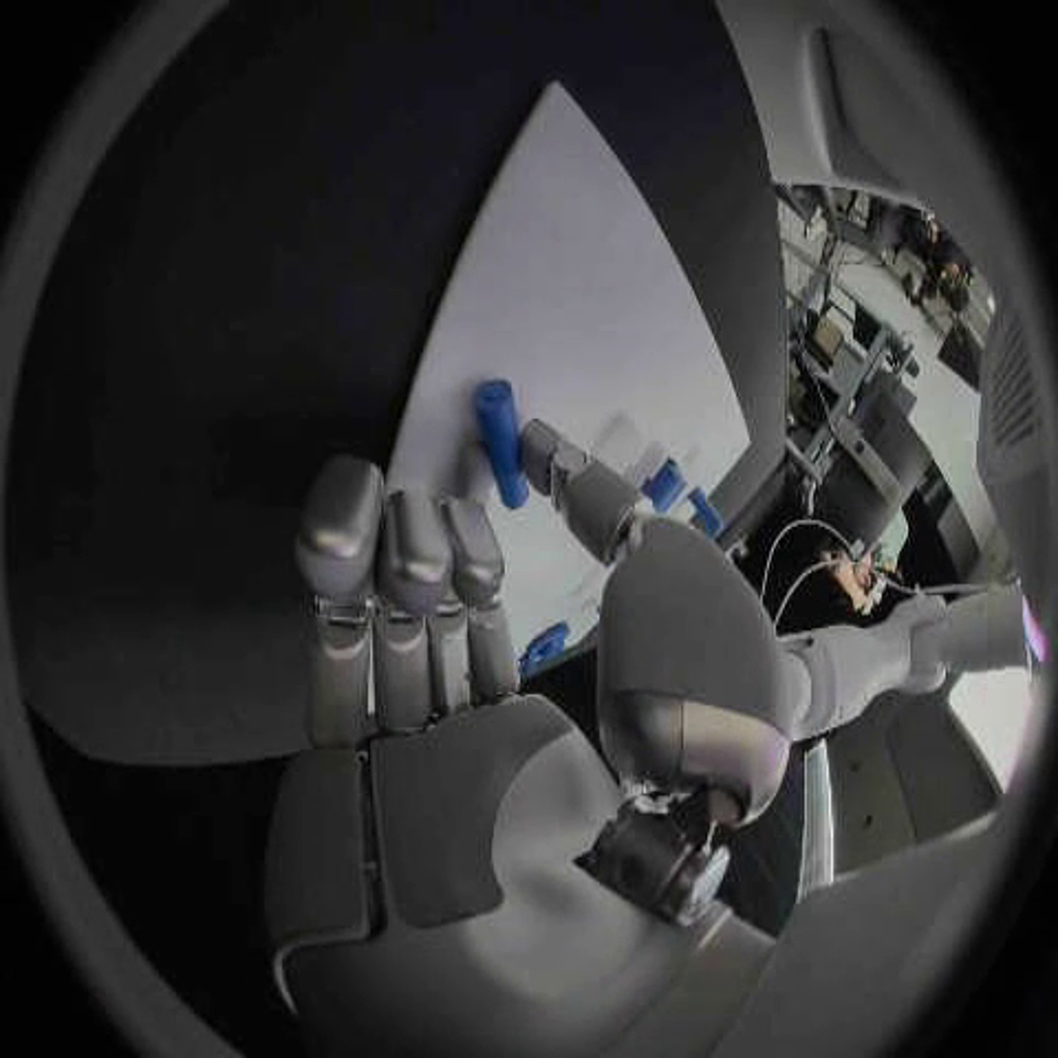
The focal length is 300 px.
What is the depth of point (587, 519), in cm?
10.2
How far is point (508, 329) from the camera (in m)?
0.099
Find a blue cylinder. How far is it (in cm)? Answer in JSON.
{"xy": [494, 402], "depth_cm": 10.4}
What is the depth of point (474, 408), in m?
0.114
